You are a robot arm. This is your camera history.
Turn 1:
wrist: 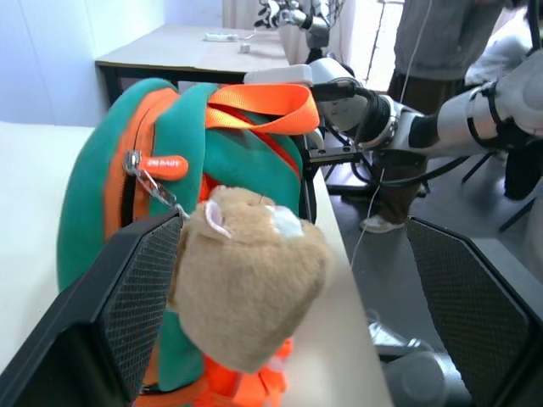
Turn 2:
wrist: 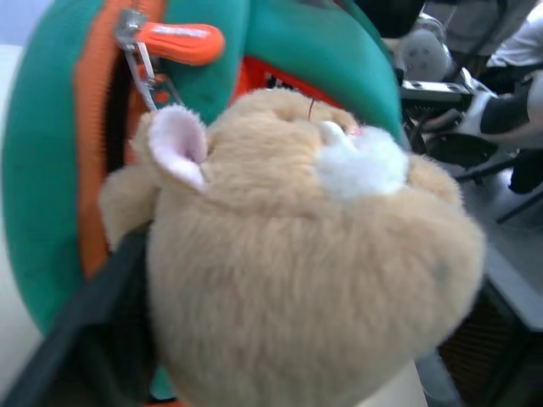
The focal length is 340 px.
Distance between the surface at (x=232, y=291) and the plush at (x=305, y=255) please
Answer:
13 millimetres
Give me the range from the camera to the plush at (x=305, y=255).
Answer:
56 millimetres
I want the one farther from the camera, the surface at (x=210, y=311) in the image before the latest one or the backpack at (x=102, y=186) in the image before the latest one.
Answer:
The backpack at (x=102, y=186) in the image before the latest one
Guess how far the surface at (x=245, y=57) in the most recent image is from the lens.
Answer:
121 millimetres
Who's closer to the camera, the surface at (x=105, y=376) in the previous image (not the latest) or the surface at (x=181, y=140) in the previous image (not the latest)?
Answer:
The surface at (x=105, y=376) in the previous image (not the latest)
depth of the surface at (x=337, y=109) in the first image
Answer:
351 millimetres
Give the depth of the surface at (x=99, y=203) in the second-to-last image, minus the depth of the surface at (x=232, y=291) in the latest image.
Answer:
106 millimetres
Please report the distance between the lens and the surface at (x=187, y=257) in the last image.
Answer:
60 millimetres
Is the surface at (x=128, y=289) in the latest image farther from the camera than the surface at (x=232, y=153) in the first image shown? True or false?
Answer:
False
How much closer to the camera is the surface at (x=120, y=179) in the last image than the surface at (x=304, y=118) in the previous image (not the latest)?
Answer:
144 millimetres
